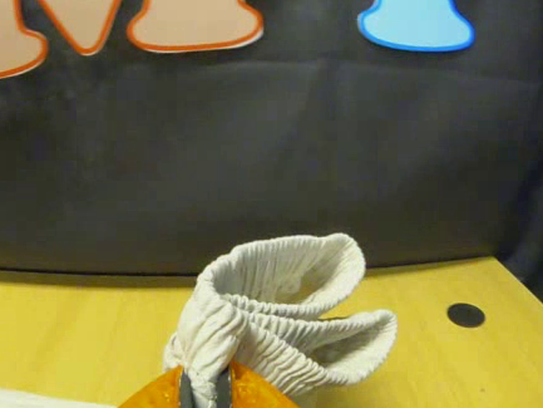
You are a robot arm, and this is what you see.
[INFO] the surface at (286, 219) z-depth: 540 millimetres
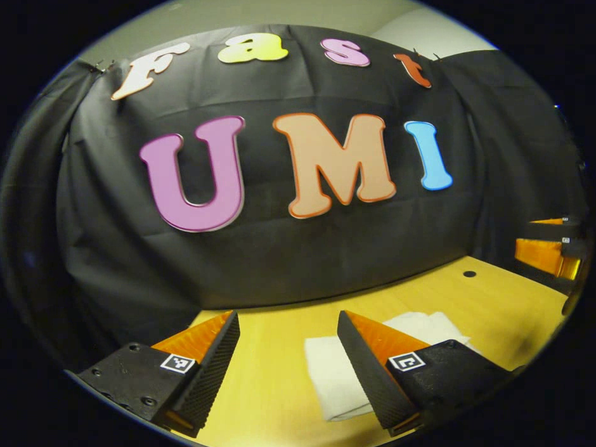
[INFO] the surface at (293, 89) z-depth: 471 millimetres
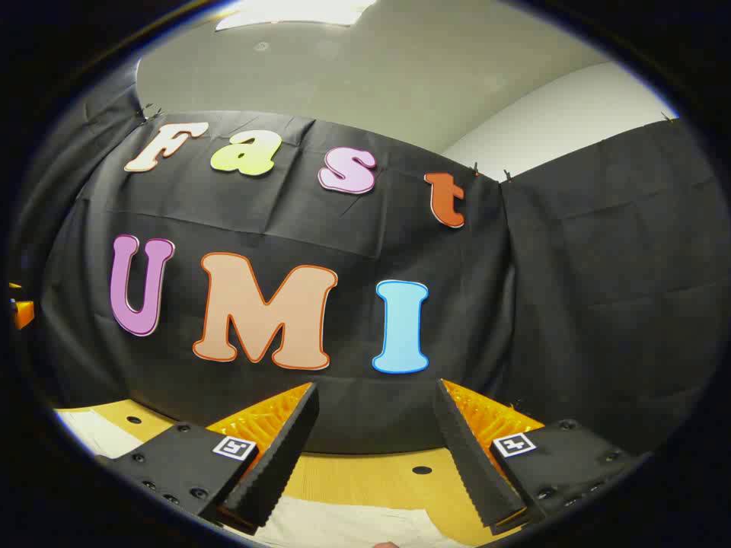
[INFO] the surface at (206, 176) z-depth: 586 millimetres
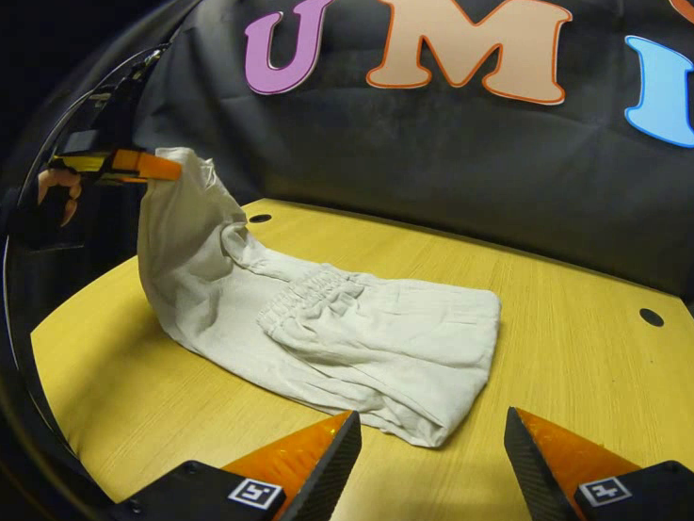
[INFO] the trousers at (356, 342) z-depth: 288 millimetres
